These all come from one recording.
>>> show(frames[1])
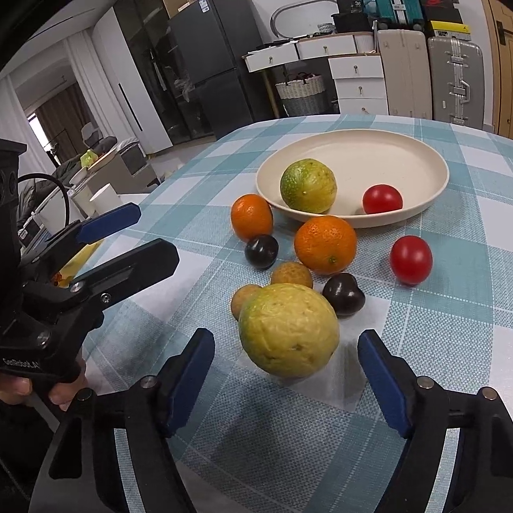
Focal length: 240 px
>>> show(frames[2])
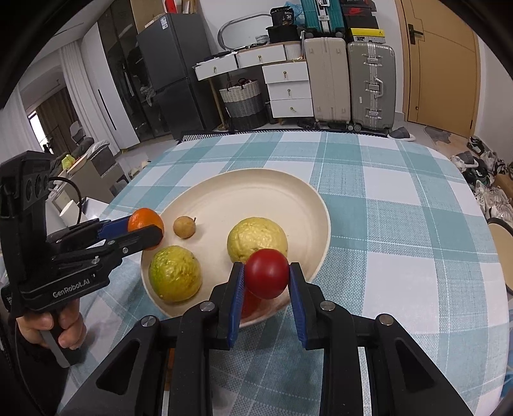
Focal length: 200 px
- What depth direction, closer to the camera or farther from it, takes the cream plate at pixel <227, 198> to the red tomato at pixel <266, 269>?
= closer
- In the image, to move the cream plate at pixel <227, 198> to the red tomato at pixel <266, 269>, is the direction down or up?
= down
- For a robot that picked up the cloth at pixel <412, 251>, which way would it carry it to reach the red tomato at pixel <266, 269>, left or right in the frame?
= left
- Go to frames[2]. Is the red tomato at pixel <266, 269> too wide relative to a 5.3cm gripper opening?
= no
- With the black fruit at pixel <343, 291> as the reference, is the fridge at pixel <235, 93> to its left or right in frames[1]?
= left
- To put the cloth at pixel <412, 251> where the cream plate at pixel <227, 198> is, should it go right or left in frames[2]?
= left
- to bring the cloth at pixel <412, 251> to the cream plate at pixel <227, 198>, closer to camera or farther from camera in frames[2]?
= farther
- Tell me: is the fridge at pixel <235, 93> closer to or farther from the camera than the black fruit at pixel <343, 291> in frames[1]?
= farther
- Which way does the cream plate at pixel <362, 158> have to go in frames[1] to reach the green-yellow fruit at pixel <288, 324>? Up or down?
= down
